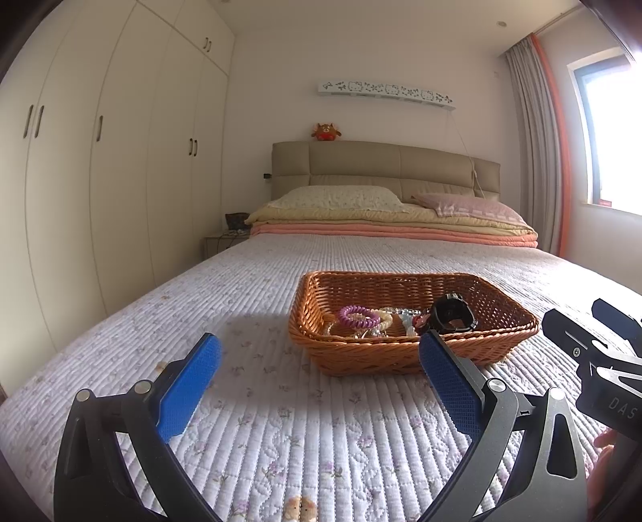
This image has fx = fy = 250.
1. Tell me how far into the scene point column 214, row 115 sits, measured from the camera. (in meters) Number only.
1.62
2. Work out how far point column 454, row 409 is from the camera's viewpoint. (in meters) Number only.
0.07
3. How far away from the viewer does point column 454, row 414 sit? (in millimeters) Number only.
66
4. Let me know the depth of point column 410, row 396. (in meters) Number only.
0.20
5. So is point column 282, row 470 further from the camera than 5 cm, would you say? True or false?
True
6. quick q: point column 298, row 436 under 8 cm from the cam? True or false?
False
